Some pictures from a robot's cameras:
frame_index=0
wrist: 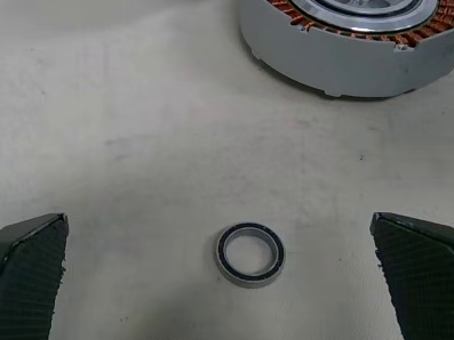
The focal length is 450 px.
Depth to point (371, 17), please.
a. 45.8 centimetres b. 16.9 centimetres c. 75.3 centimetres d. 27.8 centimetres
b.
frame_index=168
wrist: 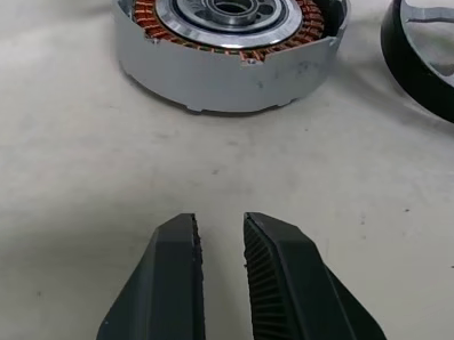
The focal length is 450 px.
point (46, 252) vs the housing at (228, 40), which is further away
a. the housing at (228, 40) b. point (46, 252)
a.
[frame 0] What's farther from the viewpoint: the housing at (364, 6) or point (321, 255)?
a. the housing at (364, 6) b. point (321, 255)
a.
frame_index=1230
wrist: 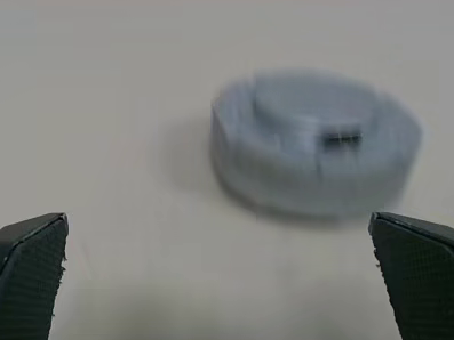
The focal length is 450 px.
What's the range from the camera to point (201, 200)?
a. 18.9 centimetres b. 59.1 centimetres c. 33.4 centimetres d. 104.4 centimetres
a.
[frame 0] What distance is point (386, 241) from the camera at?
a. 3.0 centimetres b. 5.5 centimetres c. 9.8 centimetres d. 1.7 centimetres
c.
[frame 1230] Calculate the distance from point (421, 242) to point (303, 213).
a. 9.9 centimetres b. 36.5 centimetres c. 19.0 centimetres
a.
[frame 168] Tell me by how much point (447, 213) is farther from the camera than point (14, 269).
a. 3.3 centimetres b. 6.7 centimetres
a.
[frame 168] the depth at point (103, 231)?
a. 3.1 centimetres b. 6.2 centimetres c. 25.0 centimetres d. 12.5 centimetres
d.
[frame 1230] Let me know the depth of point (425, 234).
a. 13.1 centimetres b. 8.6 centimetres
b.
